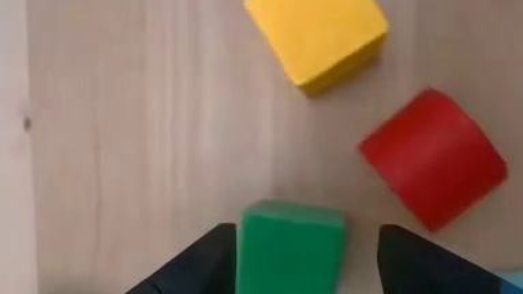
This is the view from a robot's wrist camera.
Q: Measuring in pixels up from the bottom edge of the photo, is the red block at x=434, y=159 at a greater height than the yellow cube at x=318, y=17?
A: No
Q: If the hand sits mid-frame, which side of it, left or right, has less room to spare because of the red block at x=434, y=159?
A: Right
Q: If this photo were flipped left-to-right, would the red block at x=434, y=159 appear to the right or left of the yellow cube at x=318, y=17?
A: Left
Q: Pulling a blind down over this picture from the top, which disappears first: the red block at x=434, y=159 or the green cube at x=290, y=263?
A: The red block
